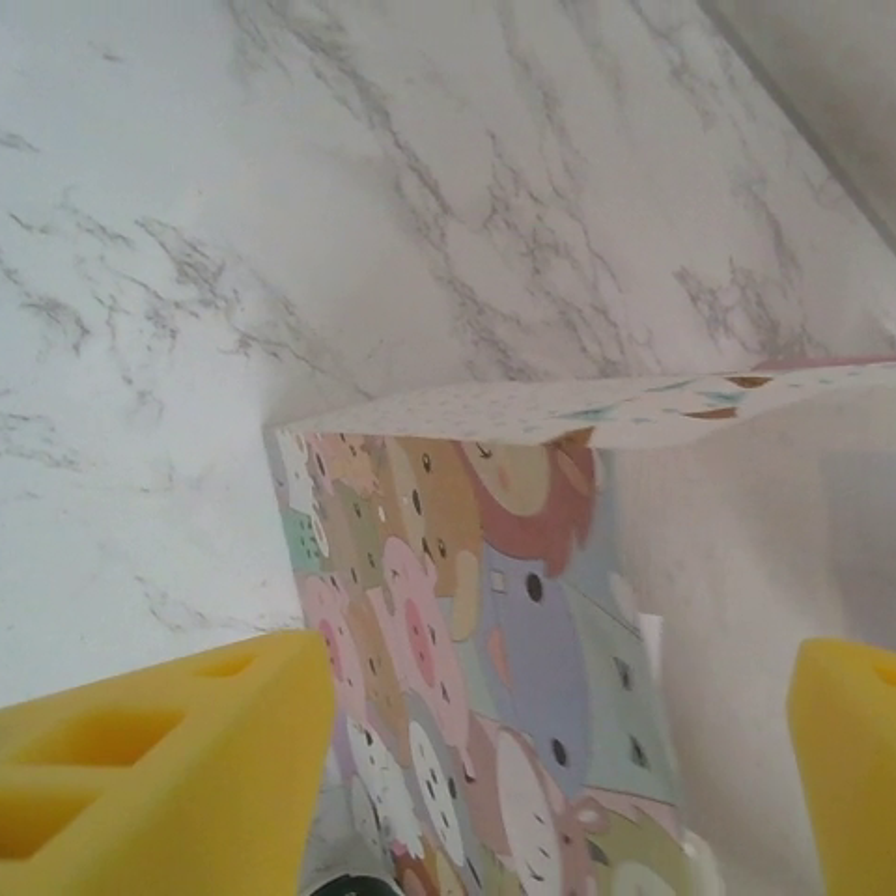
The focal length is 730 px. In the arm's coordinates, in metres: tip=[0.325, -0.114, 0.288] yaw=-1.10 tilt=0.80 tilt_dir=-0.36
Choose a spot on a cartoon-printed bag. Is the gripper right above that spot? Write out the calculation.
Cartoon-printed bag: at (460, 518)
Spot straight below the gripper: (186, 506)
Error right in the picture ≈ 0.024 m
Error up in the picture ≈ 0.012 m
Picture right, in the arm's axes = (cos(yaw), sin(yaw)) = (cos(-1.10), sin(-1.10)) = (0.454, -0.891)
Picture up, in the arm's axes = (-sin(yaw), cos(yaw)) = (0.891, 0.454)
Move = error right × picture right + error up × picture up = 0.024 × (0.454, -0.891) + 0.012 × (0.891, 0.454) = (0.022, -0.016) m
Target = tip + move = (0.325, -0.114) + (0.022, -0.016) = (0.347, -0.130) m
Distance to move = √(0.022² + (-0.016)²) = 0.027 m
Lined up (within 0.02 m)? 0.027 ≥ 0.02, so no
